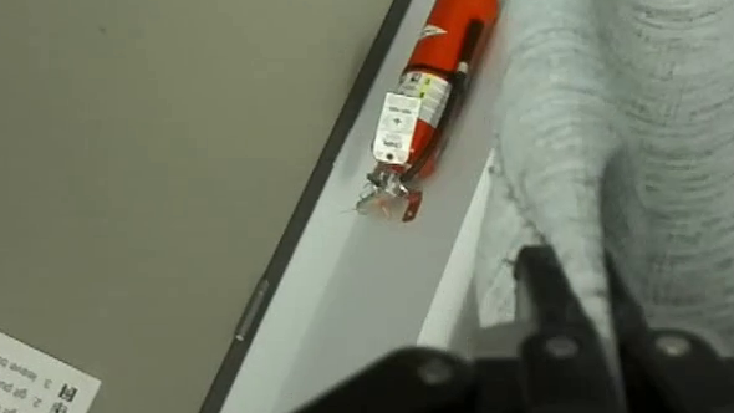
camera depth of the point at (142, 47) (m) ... 1.79
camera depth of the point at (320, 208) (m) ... 1.92
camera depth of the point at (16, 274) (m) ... 1.60
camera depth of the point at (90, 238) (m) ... 1.68
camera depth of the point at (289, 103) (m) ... 1.94
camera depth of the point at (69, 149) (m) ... 1.69
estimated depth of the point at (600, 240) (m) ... 0.16
